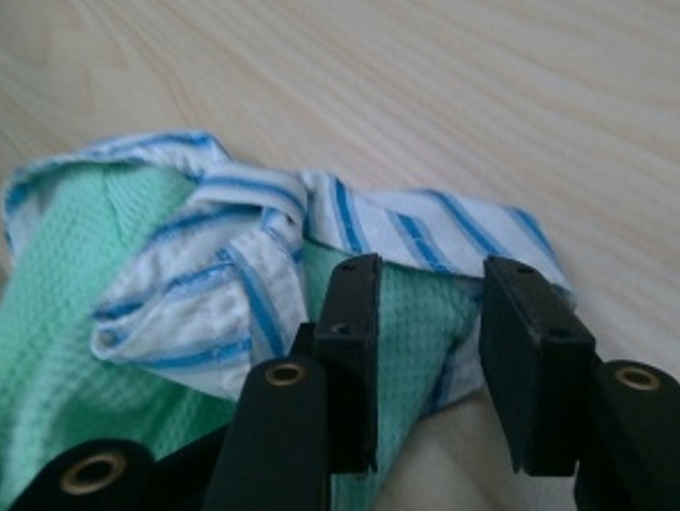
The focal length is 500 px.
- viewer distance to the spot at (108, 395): 0.098 metres.
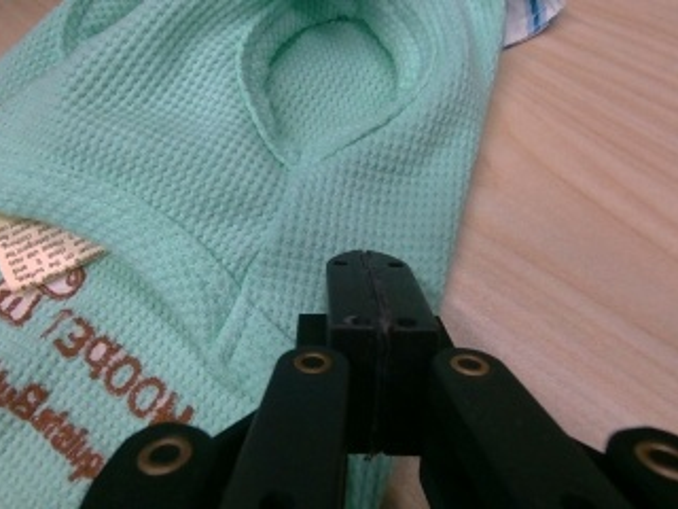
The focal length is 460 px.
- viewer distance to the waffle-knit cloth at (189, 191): 0.101 metres.
